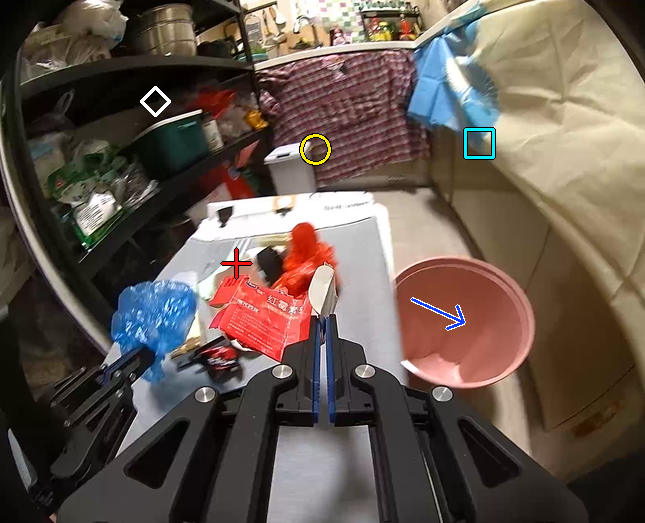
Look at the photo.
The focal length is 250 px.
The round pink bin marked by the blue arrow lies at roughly 44.9 cm from the camera.
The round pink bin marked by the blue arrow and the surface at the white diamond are 134.3 cm apart.
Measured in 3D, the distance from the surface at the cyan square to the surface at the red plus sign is 57.9 cm.
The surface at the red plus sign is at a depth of 30.8 cm.
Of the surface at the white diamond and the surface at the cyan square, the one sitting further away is the surface at the white diamond.
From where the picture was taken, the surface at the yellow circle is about 120.1 cm away.
